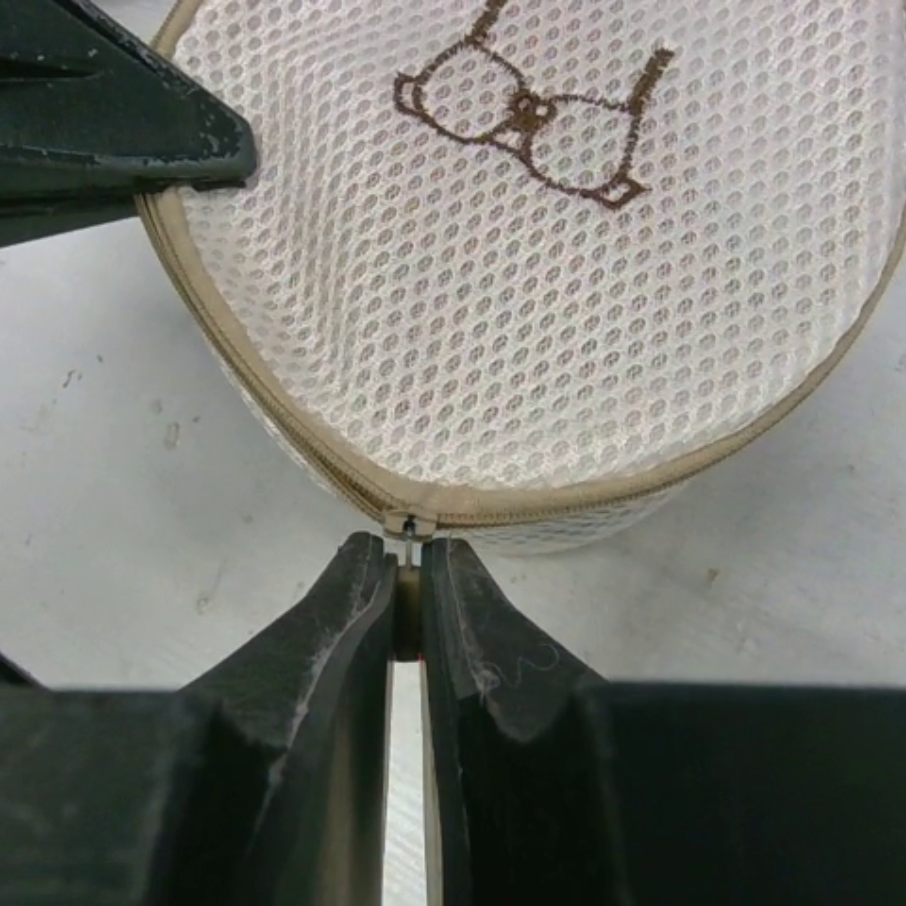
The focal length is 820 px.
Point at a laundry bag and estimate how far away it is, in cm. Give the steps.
Location: (531, 278)
Edges: (172, 275), (889, 275)
Span in pixels = 889 - 172 = 717 px
Real span: about 13.3 cm
Depth = focal length * real span / span in pixels = 820 * 13.3 / 717 = 15.2 cm
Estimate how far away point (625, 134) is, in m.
0.155
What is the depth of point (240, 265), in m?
0.161
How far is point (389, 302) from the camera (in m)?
0.155
